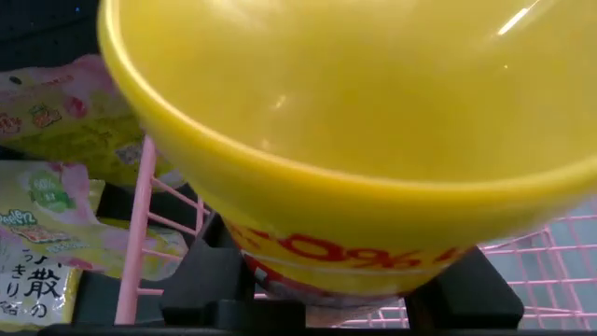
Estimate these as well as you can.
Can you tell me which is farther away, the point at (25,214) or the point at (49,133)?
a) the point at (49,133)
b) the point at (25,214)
a
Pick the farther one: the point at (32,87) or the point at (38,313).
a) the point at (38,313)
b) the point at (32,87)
a
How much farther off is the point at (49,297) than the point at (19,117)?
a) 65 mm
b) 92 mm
b
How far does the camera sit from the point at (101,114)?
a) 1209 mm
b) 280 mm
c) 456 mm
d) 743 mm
b
